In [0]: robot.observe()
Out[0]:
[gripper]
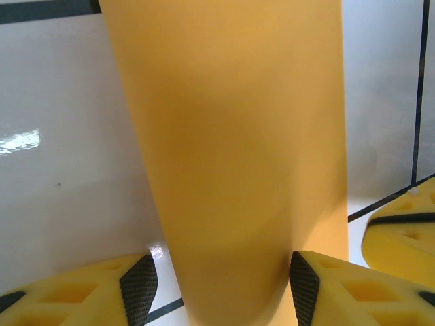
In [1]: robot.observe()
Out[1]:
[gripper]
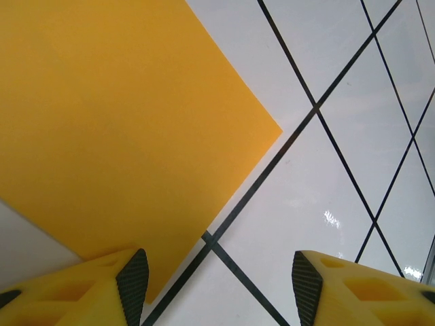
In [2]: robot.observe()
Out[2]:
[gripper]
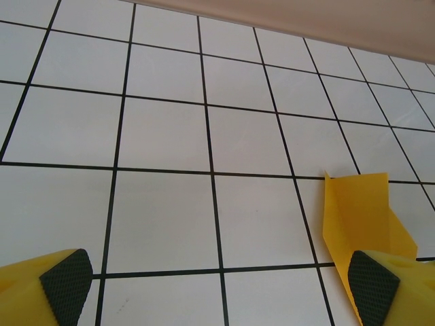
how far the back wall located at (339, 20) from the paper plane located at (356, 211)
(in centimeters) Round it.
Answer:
40
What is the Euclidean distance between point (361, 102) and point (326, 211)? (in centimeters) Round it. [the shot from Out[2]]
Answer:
23
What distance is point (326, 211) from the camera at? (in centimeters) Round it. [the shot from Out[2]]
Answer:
30
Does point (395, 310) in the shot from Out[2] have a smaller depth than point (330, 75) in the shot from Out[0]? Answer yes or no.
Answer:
Yes.
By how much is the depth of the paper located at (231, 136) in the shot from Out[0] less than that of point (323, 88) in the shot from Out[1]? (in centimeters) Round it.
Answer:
8
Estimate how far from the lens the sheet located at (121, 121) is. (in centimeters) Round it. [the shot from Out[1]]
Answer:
9
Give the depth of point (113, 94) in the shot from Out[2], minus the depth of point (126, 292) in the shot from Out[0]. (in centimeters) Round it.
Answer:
24
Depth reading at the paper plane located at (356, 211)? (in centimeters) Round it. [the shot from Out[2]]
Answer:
29
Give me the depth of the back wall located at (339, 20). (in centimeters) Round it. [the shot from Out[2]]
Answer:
51
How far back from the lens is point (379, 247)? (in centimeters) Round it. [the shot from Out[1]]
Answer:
20
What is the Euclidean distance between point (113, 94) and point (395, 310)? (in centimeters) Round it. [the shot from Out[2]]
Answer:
32
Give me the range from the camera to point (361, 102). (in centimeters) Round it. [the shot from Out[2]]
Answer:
43
